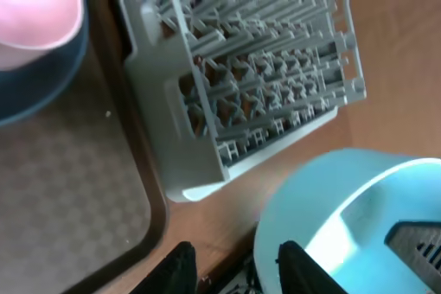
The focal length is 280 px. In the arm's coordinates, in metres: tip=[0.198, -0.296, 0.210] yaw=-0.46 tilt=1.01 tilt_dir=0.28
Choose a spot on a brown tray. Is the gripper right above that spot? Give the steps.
Brown tray: pixel (43, 199)
Spot straight below the gripper: (38, 219)
Offset right in the picture ≈ 0.002 m
Offset up in the picture ≈ 0.017 m
Picture right, in the arm's axes = (cos(yaw), sin(yaw)) = (cos(-0.46), sin(-0.46)) = (0.896, -0.444)
Picture up, in the arm's axes = (-sin(yaw), cos(yaw)) = (0.444, 0.896)
Move = offset right × picture right + offset up × picture up = 0.002 × (0.896, -0.444) + 0.017 × (0.444, 0.896) = (0.009, 0.014) m
Goal = tip + move = (0.198, -0.296) + (0.009, 0.014) = (0.207, -0.282) m
Distance to move = √(0.009² + 0.014²) = 0.017 m
Lined up (within 0.02 m)? 0.017 < 0.02, so yes
